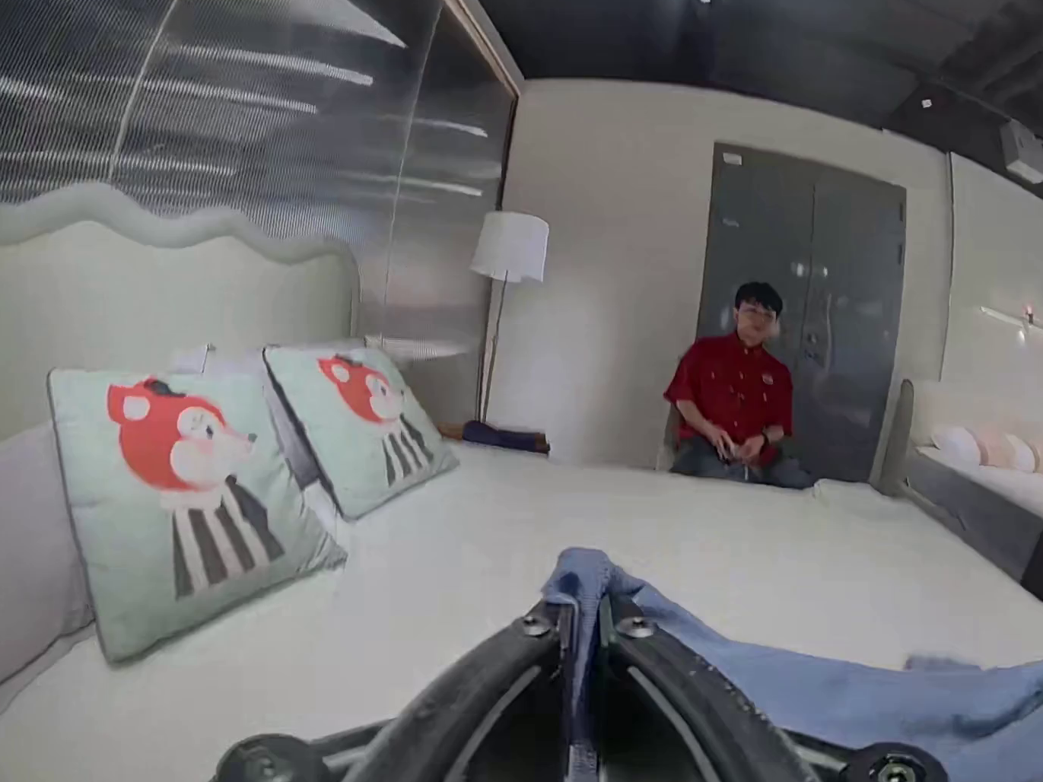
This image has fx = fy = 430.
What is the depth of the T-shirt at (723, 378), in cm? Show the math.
True size ≈ 53.0 cm
Edge pixels: (683, 354), (791, 420)
Size in pixels = sqrt((791 - 683)^2 + (420 - 354)^2) = 127 px
Distance from the camera = focal length * true size / size in pixels = 430 * 53.0 / 127 = 179.4 cm
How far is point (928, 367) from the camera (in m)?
2.450
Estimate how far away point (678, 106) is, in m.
2.408
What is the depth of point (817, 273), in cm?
249.4
